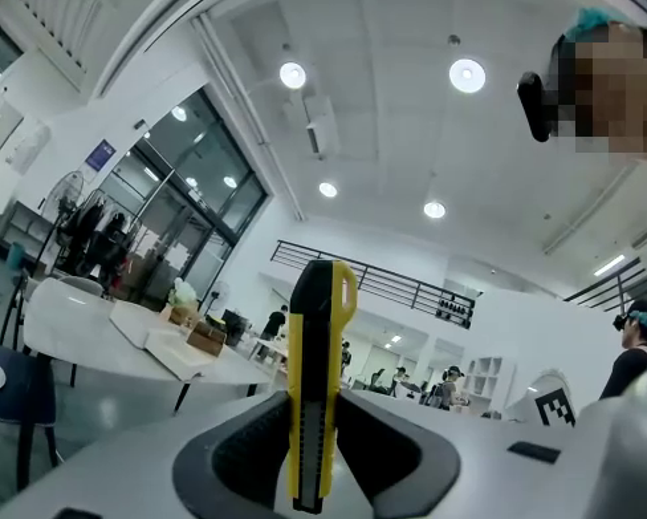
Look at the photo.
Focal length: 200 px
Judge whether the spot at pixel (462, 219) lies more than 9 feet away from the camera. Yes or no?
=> yes
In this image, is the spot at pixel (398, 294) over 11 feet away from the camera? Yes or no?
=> yes
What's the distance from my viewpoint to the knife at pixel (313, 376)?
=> 0.3 feet
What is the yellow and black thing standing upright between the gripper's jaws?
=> A utility knife
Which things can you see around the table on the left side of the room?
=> Boxes, chairs, a clothes rack with dark clothes, a standing fan
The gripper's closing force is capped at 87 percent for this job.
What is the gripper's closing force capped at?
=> 87 percent
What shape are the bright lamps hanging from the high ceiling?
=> The lamps are round.
